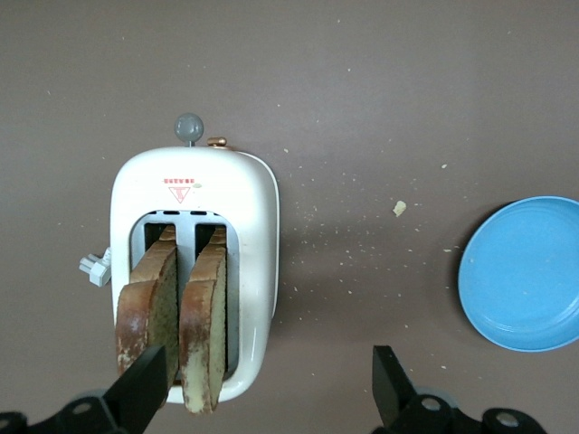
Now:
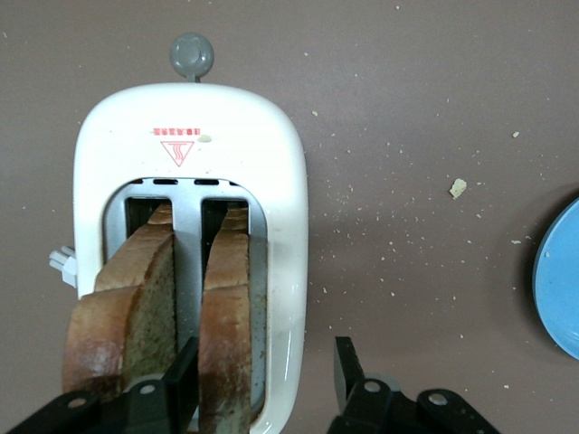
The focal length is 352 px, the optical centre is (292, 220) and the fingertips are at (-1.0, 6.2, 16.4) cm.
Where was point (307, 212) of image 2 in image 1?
[267, 232]
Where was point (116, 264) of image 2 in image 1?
[141, 267]
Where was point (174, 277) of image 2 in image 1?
[176, 276]
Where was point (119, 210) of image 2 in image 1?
[141, 231]
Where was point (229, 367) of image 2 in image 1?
[196, 324]
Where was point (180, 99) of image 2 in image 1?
[181, 159]
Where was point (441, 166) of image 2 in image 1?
[386, 191]
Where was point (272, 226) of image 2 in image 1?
[242, 242]
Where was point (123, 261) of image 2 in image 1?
[145, 265]
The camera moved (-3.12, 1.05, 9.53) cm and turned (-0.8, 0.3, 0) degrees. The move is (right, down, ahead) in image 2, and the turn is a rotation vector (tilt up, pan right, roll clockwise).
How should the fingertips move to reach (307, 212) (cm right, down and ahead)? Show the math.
Same point in image 1: (267, 232)
Lens distortion: small
With the camera's turn undone = (267, 232) rotated by (0.8, -0.3, 0) degrees = (265, 227)
Shift in x = 265 - 307 = -42 px
Pixels from centre = 265 - 292 = -27 px
Depth = (focal length * move right - pixels from centre * move ahead) / shift = (352 * (-3.12) - (-27) * 9.53) / (-42) = (-1098.24 - (-257.31)) / (-42) = -840.93 / (-42) = 20.0 cm
Right of the camera = (x - centre x) * depth / focal length = (307 - 292) * 20.0 / 352 = 0.9 cm
Down from the camera = (y - centre y) * depth / focal length = (212 - 220) * 20.0 / 352 = -0.5 cm
From the fingertips = (right, down, depth) - fingertips = (0.9, -0.5, 20.0) - (-1.0, 6.2, 16.4) = (1.9, -6.7, 3.6) cm
Would closing now pinch that exact spot? no
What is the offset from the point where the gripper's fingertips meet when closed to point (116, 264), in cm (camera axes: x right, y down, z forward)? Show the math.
Same point in image 1: (141, 267)
Lens distortion: small
With the camera's turn undone = (141, 267) rotated by (0.8, -0.3, 0) degrees = (139, 262)
Shift in x = 139 - 116 = 23 px
Pixels from centre = 139 - 292 = -153 px
Depth = (focal length * move right - pixels from centre * move ahead) / shift = (352 * (-3.12) - (-153) * 9.53) / 23 = (-1098.24 - (-1458.09)) / 23 = 359.85 / 23 = 15.6 cm
Right of the camera = (x - centre x) * depth / focal length = (116 - 292) * 15.6 / 352 = -7.8 cm
Down from the camera = (y - centre y) * depth / focal length = (264 - 220) * 15.6 / 352 = 1.9 cm
From the fingertips = (right, down, depth) - fingertips = (-7.8, 1.9, 15.6) - (-1.0, 6.2, 16.4) = (-6.8, -4.3, -0.8) cm
Would closing now pinch that exact spot? no
